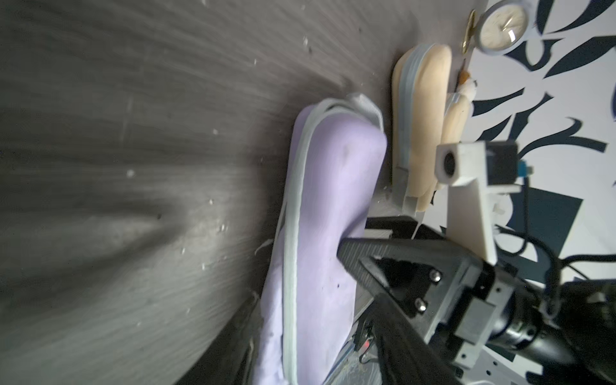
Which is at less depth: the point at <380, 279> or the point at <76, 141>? the point at <76, 141>
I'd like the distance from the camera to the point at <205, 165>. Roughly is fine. approximately 4 in
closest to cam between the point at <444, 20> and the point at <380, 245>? the point at <380, 245>
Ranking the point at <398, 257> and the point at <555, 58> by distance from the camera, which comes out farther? the point at <555, 58>
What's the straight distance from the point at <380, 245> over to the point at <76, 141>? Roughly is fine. approximately 6 in
